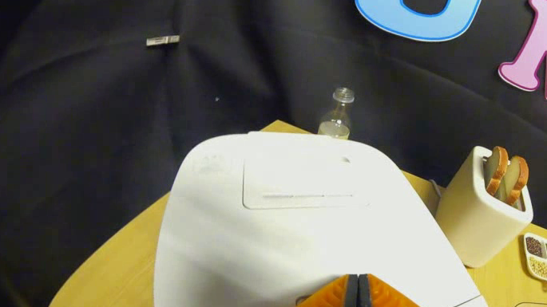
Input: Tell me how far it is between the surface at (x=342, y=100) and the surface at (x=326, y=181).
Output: ~11.4 inches
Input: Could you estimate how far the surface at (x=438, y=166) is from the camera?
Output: 20.7 inches.
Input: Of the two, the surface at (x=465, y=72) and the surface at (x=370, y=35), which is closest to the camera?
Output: I'd say the surface at (x=465, y=72).
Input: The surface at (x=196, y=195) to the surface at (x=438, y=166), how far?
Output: Looks like 22.3 inches.
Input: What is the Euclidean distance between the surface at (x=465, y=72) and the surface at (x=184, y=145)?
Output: Straight line: 33.3 inches.
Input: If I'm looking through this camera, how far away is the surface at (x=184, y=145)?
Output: About 33.3 inches.
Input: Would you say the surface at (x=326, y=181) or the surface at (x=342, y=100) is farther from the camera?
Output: The surface at (x=342, y=100) is farther.
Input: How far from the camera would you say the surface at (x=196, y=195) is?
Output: The depth is 8.0 inches.
